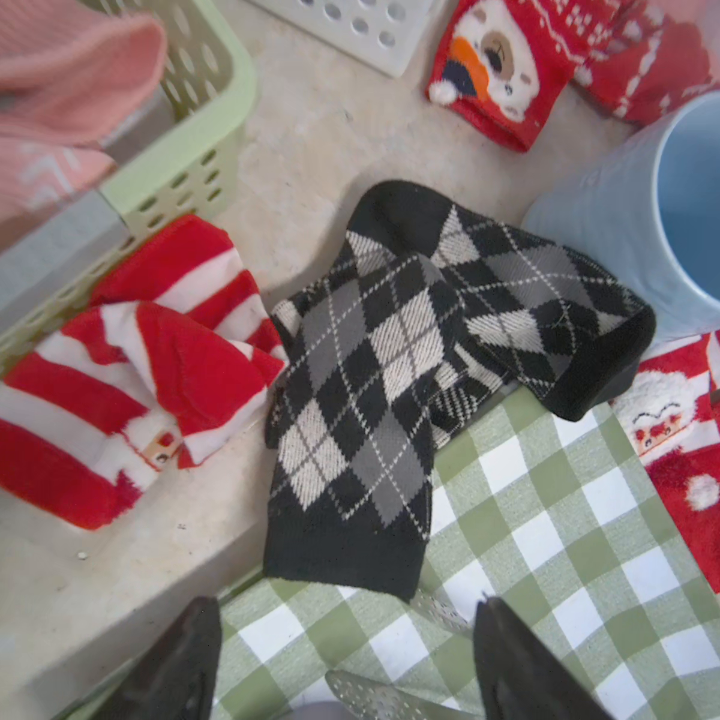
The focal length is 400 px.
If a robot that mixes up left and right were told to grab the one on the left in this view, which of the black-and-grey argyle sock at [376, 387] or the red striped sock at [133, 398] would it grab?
The black-and-grey argyle sock.

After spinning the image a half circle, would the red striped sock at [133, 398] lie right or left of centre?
Right.

